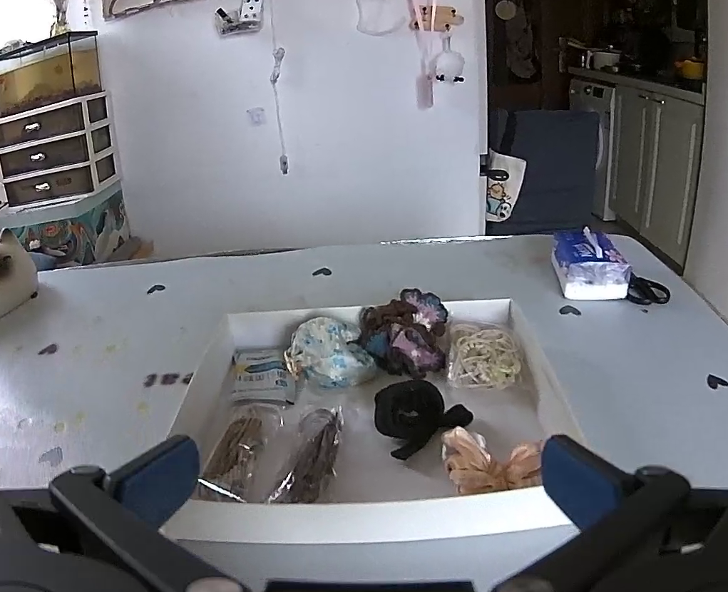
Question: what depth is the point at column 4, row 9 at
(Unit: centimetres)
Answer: about 127.8 centimetres

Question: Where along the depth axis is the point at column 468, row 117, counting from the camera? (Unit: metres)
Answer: about 1.525 metres

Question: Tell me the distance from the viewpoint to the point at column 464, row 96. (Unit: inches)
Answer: about 58.8 inches

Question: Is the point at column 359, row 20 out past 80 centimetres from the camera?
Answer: yes

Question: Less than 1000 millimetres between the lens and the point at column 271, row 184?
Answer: no

